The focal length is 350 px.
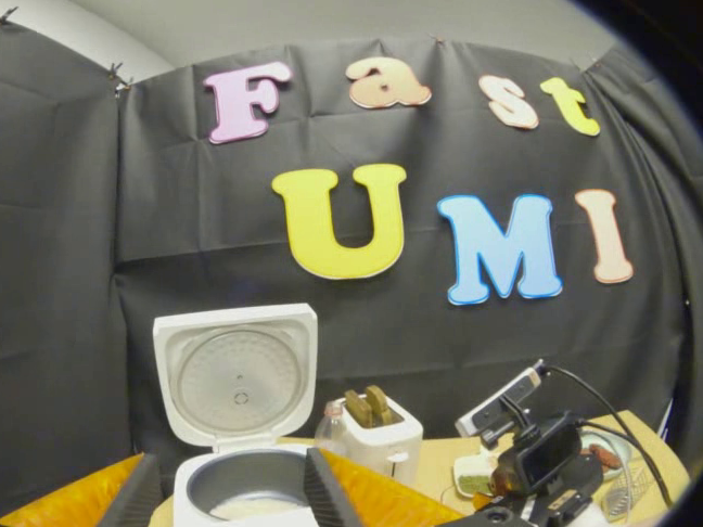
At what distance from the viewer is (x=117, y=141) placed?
95.4cm

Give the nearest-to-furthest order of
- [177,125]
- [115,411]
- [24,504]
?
[24,504] < [115,411] < [177,125]

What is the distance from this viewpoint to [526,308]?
89.0 cm

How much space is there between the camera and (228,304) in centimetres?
88.0

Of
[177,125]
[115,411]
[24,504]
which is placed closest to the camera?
[24,504]

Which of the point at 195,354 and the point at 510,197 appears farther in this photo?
the point at 510,197

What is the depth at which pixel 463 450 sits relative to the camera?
2.297 feet

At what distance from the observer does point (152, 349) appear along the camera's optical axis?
0.837 m

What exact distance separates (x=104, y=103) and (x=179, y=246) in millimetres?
733

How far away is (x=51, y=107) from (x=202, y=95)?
0.515 m

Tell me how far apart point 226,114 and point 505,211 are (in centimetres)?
89.9

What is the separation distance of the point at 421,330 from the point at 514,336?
0.284 m

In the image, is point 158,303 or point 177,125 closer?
point 158,303

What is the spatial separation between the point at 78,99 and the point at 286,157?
75.8cm

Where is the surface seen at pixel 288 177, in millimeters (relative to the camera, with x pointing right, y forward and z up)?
(-161, 924, 272)

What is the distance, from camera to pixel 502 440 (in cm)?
72.2

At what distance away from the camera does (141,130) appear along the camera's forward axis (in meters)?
0.972

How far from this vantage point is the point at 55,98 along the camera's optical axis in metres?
0.674

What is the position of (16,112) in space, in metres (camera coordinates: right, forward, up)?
(-0.827, 0.529, 0.544)

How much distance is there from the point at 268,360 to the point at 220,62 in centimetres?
119.4

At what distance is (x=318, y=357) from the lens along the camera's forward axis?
871mm

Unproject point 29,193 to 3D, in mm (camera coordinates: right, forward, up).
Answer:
(-780, 584, 249)

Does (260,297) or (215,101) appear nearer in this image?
(260,297)
